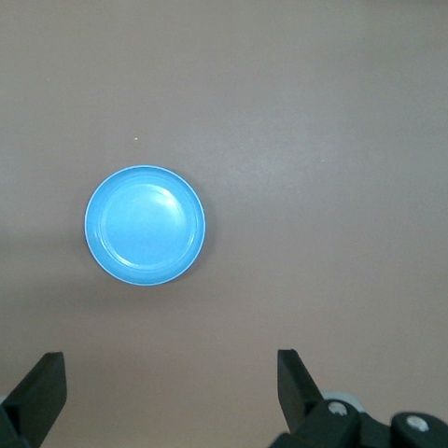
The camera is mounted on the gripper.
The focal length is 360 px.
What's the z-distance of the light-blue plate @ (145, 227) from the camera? about 603 millimetres
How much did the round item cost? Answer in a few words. Can't tell from the photo.
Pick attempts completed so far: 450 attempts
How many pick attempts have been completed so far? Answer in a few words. 450 attempts
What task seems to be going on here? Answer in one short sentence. The gripper may be about to pick up the round dish, but it isn't holding anything yet.
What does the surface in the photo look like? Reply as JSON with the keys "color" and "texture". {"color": "greyish beige", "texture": "smooth"}
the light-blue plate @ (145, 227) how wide about 199 millimetres
